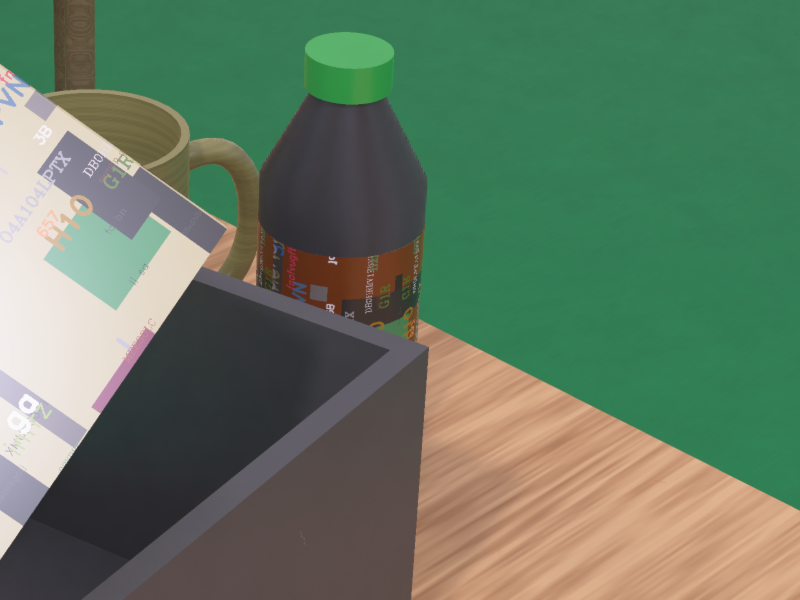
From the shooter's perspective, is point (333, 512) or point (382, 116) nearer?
point (333, 512)

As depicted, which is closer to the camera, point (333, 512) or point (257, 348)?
point (333, 512)

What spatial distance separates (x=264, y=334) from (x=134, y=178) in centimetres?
12.8

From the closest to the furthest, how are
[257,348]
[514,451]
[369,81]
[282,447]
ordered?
[282,447], [257,348], [369,81], [514,451]

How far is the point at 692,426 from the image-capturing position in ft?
7.702

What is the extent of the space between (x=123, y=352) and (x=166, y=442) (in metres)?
0.173

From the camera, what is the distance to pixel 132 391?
30.90 inches

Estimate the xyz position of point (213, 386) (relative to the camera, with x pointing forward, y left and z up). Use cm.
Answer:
(76.5, 5.9, -2.7)

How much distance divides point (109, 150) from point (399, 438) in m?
0.147

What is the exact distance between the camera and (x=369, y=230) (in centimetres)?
81.9

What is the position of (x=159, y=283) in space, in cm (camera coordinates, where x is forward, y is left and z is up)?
(62.3, 6.2, 0.4)

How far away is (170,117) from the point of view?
0.885 metres

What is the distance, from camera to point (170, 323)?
2.505ft

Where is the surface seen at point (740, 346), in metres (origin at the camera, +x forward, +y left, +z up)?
(2.485, -0.348, -0.048)

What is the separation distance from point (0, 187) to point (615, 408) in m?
1.785

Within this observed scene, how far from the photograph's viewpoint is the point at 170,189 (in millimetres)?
629

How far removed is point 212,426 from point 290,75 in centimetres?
224.8

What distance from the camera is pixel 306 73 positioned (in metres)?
0.815

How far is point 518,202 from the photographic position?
2735 millimetres

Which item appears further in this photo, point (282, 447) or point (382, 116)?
point (382, 116)

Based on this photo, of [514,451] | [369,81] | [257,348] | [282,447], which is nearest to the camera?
[282,447]

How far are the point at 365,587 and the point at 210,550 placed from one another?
0.344ft

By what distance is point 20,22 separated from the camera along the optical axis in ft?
10.142
